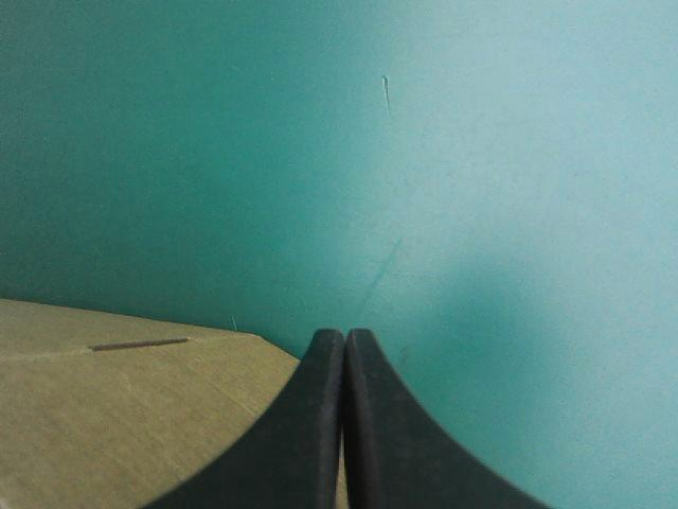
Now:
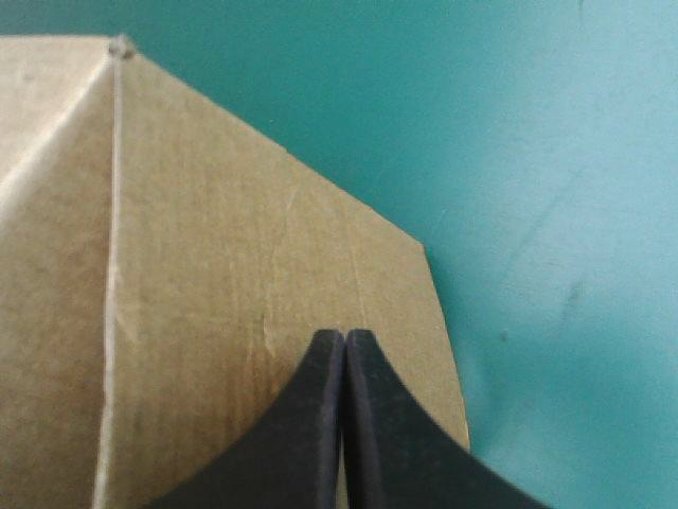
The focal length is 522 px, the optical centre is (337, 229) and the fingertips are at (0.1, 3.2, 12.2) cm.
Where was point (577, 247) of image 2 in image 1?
[404, 314]
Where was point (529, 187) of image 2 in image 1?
[356, 260]
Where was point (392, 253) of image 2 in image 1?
[241, 357]
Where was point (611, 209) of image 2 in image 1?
[427, 277]
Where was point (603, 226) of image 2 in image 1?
[422, 293]
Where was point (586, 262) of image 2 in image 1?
[412, 327]
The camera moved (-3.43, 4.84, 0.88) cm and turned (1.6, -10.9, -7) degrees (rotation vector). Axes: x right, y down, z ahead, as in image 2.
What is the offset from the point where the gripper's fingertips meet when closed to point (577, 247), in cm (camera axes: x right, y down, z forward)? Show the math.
Same point in image 1: (404, 314)
Lens distortion: small
Without the rotation = (404, 314) rotated by (-1.6, 10.9, 7) degrees = (497, 347)
Shift in y = 347 − 247 = 100 px
Pixels from centre = 347 − 229 = 118 px
Depth = (focal length × move down − pixels from centre × move ahead) ÷ shift = (522 × 4.84 − 118 × 0.88) ÷ 100 = (2526.48 − 103.84) ÷ 100 = 2422.64 ÷ 100 = 24.2 cm
Right of the camera = (x − centre x) × depth ÷ focal length = (577 − 337) × 24.2 ÷ 522 = 11.1 cm
Down from the camera = (y − centre y) × depth ÷ focal length = (247 − 229) × 24.2 ÷ 522 = 0.8 cm
From the fingertips = (right, down, depth) − fingertips = (11.1, 0.8, 24.2) − (0.1, 3.2, 12.2) = (11.0, -2.4, 12.0) cm
Would closing now pinch that exact spot? no
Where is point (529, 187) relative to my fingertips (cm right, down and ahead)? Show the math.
Same point in image 1: (356, 260)
Lens distortion: small
Without the rotation = (356, 260) rotated by (-1.6, 10.9, 7) degrees = (452, 284)
Shift in y = 284 − 187 = 97 px
Pixels from centre = 284 − 229 = 55 px
Depth = (focal length × move down − pixels from centre × move ahead) ÷ shift = (522 × 4.84 − 55 × 0.88) ÷ 97 = (2526.48 − 48.4) ÷ 97 = 2478.08 ÷ 97 = 25.5 cm
Right of the camera = (x − centre x) × depth ÷ focal length = (529 − 337) × 25.5 ÷ 522 = 9.4 cm
Down from the camera = (y − centre y) × depth ÷ focal length = (187 − 229) × 25.5 ÷ 522 = -2.1 cm
From the fingertips = (right, down, depth) − fingertips = (9.4, -2.1, 25.5) − (0.1, 3.2, 12.2) = (9.3, -5.3, 13.3) cm
Would closing now pinch that exact spot? no
